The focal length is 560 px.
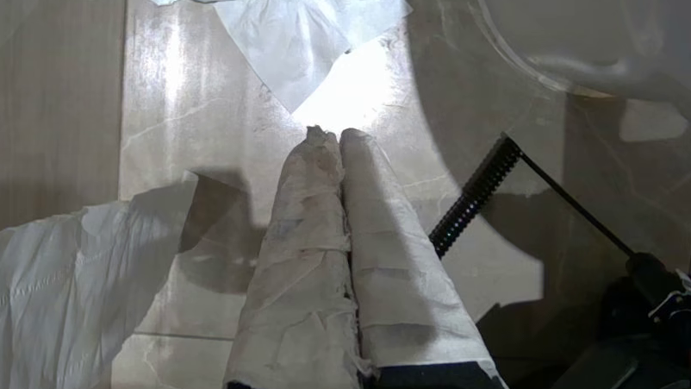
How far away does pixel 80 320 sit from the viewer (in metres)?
0.22

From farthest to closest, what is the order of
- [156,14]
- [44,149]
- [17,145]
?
[156,14] > [44,149] > [17,145]

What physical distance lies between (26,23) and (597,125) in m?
0.56

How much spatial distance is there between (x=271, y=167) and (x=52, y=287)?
15.40 inches

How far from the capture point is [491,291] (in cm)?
63.9

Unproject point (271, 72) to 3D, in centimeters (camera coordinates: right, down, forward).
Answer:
(-7.6, -12.4, 56.6)

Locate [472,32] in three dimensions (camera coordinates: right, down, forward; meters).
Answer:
(0.133, -0.172, 0.609)

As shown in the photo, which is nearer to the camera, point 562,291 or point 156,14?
point 156,14

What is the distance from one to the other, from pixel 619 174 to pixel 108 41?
55.1cm

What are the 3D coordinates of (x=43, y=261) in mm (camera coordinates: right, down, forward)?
(-103, 23, 181)

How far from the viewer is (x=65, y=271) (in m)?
0.20

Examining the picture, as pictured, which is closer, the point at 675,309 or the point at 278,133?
the point at 675,309

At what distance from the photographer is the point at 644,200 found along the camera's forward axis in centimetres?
65.0

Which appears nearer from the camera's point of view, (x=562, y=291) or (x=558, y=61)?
(x=558, y=61)

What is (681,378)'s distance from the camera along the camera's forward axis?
0.38m

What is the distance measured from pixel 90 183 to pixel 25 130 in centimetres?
12.4

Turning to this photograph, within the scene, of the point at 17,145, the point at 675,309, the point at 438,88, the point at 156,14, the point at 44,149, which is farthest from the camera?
the point at 438,88

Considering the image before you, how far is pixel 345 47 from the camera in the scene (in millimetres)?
585

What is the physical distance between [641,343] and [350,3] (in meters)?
0.40

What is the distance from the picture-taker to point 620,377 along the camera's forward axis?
16.10 inches

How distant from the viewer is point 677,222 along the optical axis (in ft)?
2.16

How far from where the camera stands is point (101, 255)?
0.785 feet

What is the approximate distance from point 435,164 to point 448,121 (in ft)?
0.16
